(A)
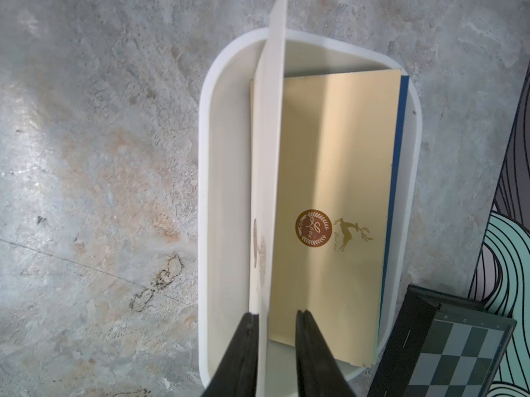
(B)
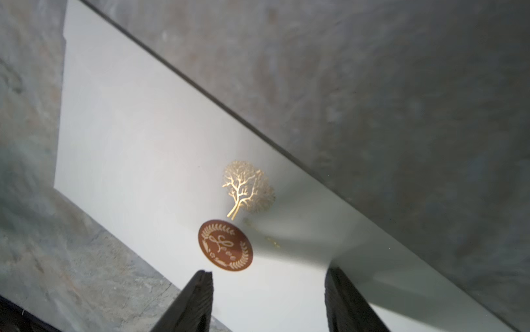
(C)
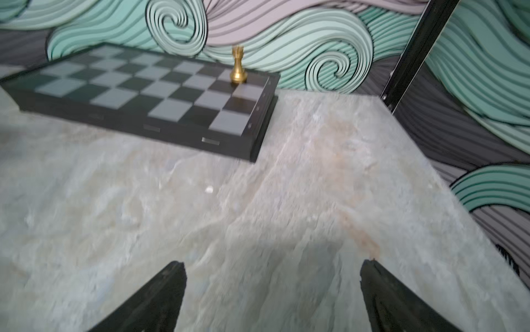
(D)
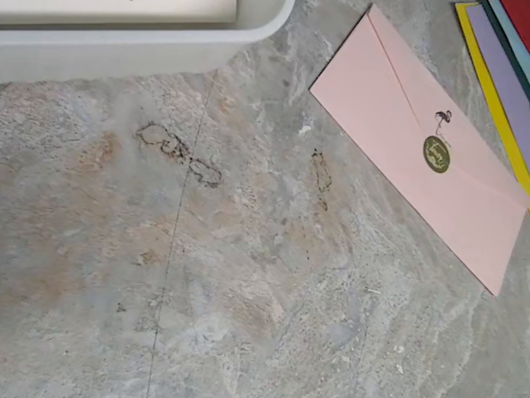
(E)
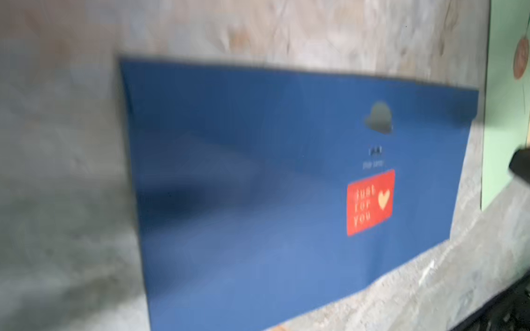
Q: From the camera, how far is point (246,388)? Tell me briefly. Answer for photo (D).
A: Along the camera's viewing axis, point (246,388) is 29.9 cm out.
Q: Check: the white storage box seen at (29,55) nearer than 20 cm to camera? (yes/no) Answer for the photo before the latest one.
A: no
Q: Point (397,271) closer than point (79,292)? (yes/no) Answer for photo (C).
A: no
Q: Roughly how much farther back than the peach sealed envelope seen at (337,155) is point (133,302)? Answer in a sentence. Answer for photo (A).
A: Compared with the peach sealed envelope seen at (337,155), point (133,302) is farther from the lens by 5.7 cm.
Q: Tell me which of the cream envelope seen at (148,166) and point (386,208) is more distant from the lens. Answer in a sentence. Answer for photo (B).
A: Out of the cream envelope seen at (148,166) and point (386,208), the one further from the camera is the cream envelope seen at (148,166).
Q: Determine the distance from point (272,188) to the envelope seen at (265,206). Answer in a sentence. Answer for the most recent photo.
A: The straight-line distance between point (272,188) and the envelope seen at (265,206) is 0.8 cm.
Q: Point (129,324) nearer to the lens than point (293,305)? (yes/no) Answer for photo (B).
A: no
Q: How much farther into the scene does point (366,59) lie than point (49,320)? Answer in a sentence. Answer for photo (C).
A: Point (366,59) is farther from the camera than point (49,320) by 27.5 cm.
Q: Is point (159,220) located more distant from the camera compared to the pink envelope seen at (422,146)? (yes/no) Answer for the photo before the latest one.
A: no
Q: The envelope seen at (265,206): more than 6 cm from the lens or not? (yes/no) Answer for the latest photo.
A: yes
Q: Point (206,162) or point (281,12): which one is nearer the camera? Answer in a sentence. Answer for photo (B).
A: Of point (206,162) and point (281,12), the shallower in depth is point (281,12).
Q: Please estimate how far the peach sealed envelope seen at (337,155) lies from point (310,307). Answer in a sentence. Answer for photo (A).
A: Point (310,307) lies at a distance from the peach sealed envelope seen at (337,155) of about 10.2 cm.
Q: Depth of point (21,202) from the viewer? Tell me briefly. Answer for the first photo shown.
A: Point (21,202) sits 16.3 cm from the camera.
